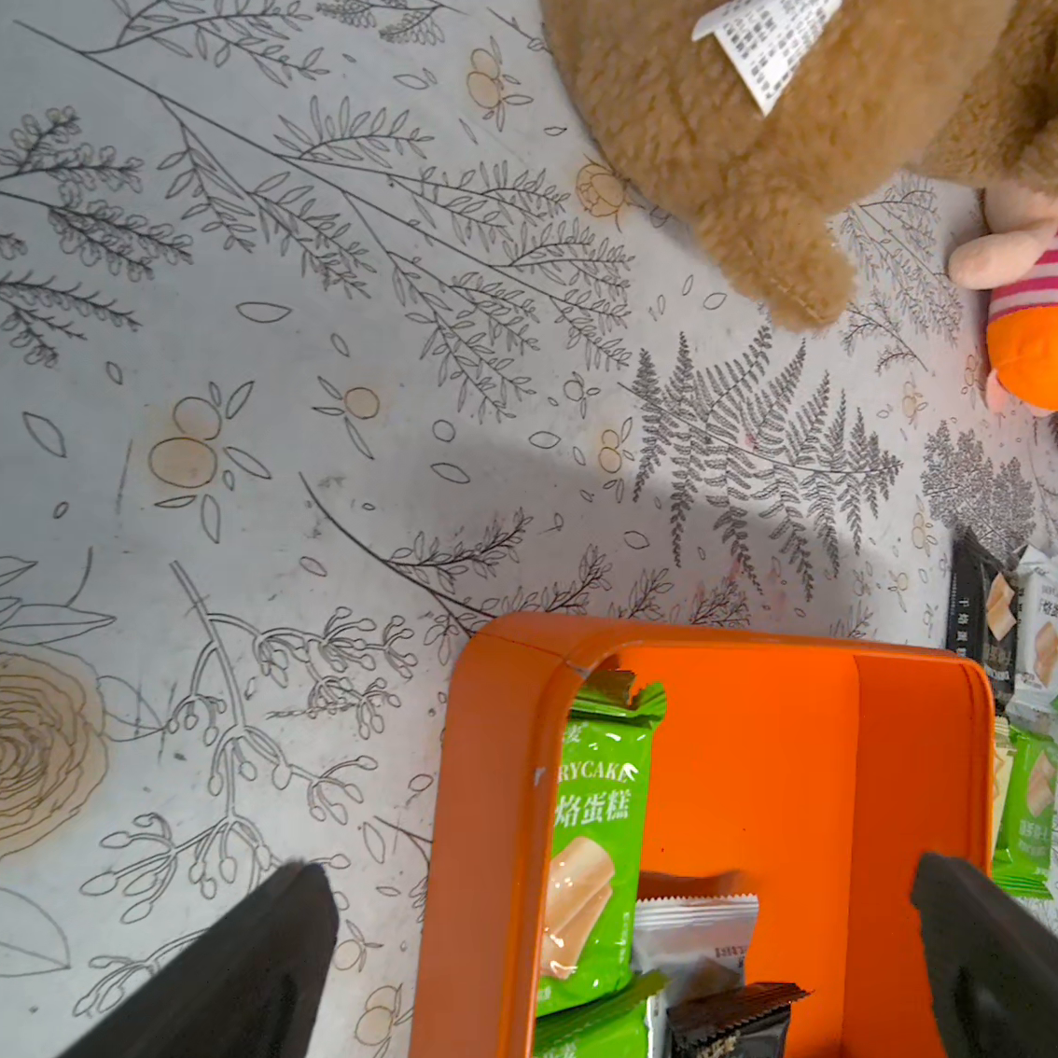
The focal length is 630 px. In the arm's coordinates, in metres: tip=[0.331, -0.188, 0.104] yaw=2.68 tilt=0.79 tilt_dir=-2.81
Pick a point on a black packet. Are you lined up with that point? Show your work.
Black packet: at (727, 1033)
Spot straight below the gripper: (413, 746)
Offset right in the picture ≈ 0.079 m
Offset up in the picture ≈ -0.081 m
Picture right, in the arm's axes = (cos(yaw), sin(yaw)) = (cos(2.68), sin(2.68)) = (-0.895, 0.445)
Picture up, in the arm's axes = (-sin(yaw), cos(yaw)) = (-0.445, -0.895)
Move = offset right * picture right + offset up * picture up = 0.079 * (-0.895, 0.445) + (-0.081) * (-0.445, -0.895) = (-0.035, 0.108) m
New position = tip + move = (0.331, -0.188) + (-0.035, 0.108) = (0.296, -0.080) m
Length of the move = sqrt((-0.035)^2 + 0.108^2) = 0.114 m
Lined up (within 0.02 m)? 0.114 >= 0.02, so no
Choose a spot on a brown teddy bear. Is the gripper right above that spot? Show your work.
Brown teddy bear: at (926, 53)
Spot straight below the gripper: (413, 746)
Offset right in the picture ≈ 0.088 m
Offset up in the picture ≈ 0.159 m
Picture right, in the arm's axes = (cos(yaw), sin(yaw)) = (cos(2.68), sin(2.68)) = (-0.895, 0.445)
Picture up, in the arm's axes = (-sin(yaw), cos(yaw)) = (-0.445, -0.895)
Move = offset right * picture right + offset up * picture up = 0.088 * (-0.895, 0.445) + 0.159 * (-0.445, -0.895) = (-0.150, -0.103) m
New position = tip + move = (0.331, -0.188) + (-0.150, -0.103) = (0.181, -0.291) m
Length of the move = sqrt((-0.150)^2 + (-0.103)^2) = 0.182 m
Lined up (within 0.02 m)? 0.182 >= 0.02, so no
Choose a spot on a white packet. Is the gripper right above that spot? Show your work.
White packet: at (1044, 570)
Spot straight below the gripper: (413, 746)
Offset right in the picture ≈ 0.350 m
Offset up in the picture ≈ 0.042 m
Picture right, in the arm's axes = (cos(yaw), sin(yaw)) = (cos(2.68), sin(2.68)) = (-0.895, 0.445)
Picture up, in the arm's axes = (-sin(yaw), cos(yaw)) = (-0.445, -0.895)
Move = offset right * picture right + offset up * picture up = 0.350 * (-0.895, 0.445) + 0.042 * (-0.445, -0.895) = (-0.332, 0.118) m
New position = tip + move = (0.331, -0.188) + (-0.332, 0.118) = (-0.001, -0.070) m
Length of the move = sqrt((-0.332)^2 + 0.118^2) = 0.352 m
Lined up (within 0.02 m)? 0.352 >= 0.02, so no
